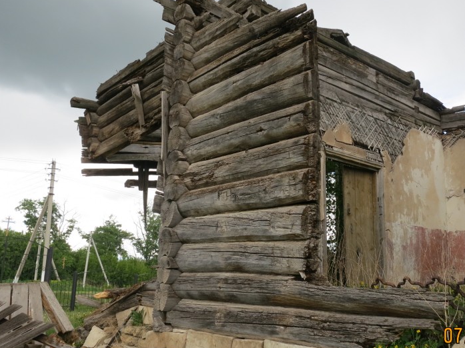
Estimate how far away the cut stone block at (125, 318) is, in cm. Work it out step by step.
Endpoints: (117, 326), (138, 306)
Actual size ≈ 38.5 cm
Size in the image = √((138 − 117)² + (326 − 306)²) = 29 px
Focal length ≈ 450 px
Depth = focal length × actual size ÷ size in the image = 450 × 38.5 ÷ 29 = 597.4 cm
